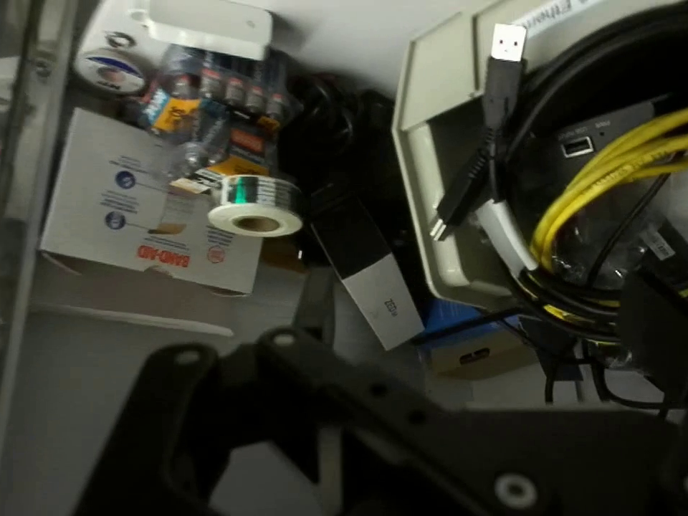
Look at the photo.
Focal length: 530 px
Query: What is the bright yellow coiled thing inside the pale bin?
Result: It is a yellow cable, coiled up in the bin.
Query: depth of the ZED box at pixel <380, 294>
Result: 47.6 cm
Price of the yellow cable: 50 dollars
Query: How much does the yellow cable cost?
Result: 50 dollars
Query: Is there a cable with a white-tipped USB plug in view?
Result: Yes, there is.
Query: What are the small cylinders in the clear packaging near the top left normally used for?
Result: They look like batteries, which are used to power small electronic devices.
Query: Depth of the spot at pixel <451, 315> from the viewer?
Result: 52.0 cm
